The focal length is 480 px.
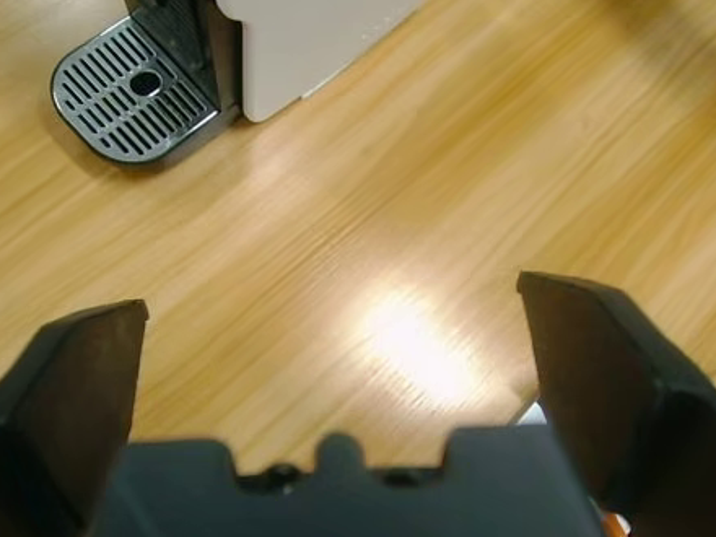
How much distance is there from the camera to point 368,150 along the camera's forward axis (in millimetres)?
366

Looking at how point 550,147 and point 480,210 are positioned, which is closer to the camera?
point 480,210

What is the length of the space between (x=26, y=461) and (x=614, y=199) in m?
0.431

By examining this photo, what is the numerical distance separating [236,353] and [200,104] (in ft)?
0.520

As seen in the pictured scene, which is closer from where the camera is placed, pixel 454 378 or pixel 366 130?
pixel 454 378

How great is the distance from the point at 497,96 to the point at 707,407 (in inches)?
14.62

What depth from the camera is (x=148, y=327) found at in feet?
0.966

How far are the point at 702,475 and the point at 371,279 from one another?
274mm

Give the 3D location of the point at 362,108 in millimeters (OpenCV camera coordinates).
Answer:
(2, -115, 374)

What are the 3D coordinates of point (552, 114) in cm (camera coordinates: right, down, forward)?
(15.3, -11.9, 41.4)

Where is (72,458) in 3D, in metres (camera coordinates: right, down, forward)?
(-0.051, 0.033, 0.079)

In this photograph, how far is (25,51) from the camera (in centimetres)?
32.3

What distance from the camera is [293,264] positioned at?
33.0 centimetres

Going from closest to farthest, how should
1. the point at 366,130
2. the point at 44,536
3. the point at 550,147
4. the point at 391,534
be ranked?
the point at 391,534 < the point at 44,536 < the point at 366,130 < the point at 550,147

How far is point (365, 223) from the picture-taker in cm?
35.0

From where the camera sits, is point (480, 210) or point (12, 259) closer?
point (12, 259)

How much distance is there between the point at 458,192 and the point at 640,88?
198 mm

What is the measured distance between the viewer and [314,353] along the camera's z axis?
1.037 feet

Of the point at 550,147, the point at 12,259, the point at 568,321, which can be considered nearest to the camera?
the point at 568,321

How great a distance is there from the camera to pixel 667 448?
7.7 centimetres

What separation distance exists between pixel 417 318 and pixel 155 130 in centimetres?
20.8

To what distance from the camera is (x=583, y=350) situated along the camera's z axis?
97 millimetres

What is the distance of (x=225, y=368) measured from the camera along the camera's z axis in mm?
299
